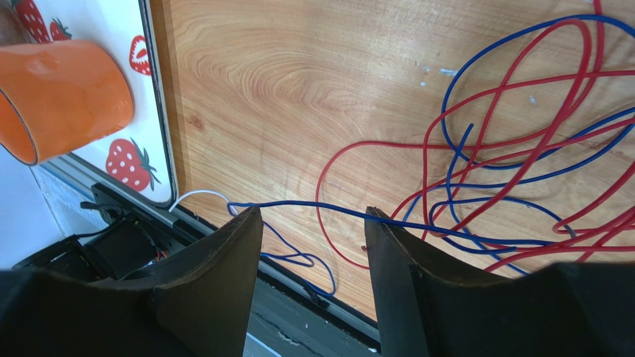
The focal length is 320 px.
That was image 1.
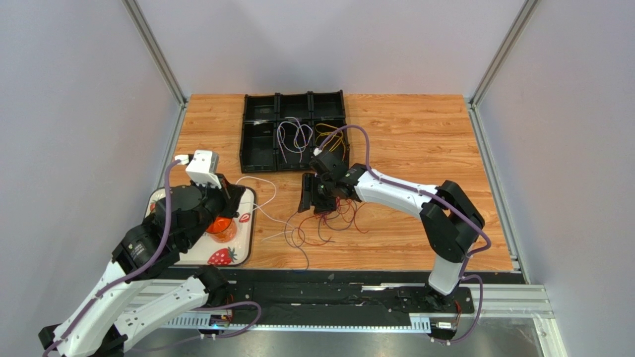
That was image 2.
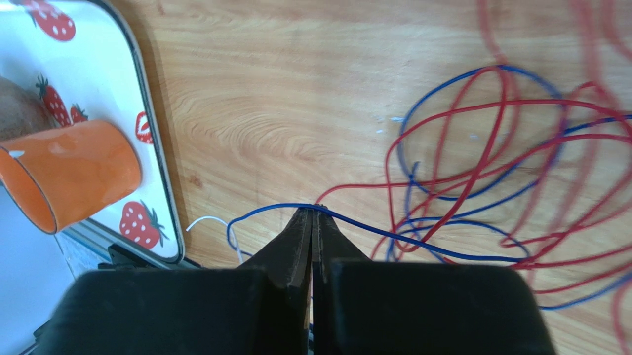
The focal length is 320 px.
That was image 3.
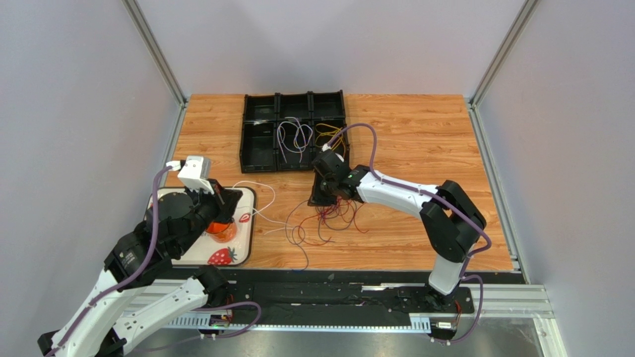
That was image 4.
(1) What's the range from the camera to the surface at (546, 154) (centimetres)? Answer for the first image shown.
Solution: 14.8
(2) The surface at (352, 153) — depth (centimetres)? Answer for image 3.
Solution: 19.8
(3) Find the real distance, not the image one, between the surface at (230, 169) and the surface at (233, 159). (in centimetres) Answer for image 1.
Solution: 1.2
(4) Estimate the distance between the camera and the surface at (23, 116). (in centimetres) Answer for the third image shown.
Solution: 33.9
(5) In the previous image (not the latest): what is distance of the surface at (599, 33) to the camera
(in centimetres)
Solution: 12.0
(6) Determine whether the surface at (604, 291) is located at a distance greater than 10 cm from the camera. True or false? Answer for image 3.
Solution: True.
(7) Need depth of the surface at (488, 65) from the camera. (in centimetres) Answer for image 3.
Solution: 14.2
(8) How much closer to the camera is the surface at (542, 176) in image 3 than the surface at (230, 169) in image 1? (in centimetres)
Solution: 12.3
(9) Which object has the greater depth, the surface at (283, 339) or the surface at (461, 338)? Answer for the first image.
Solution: surface at (283, 339)
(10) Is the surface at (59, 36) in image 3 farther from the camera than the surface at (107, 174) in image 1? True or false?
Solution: False.
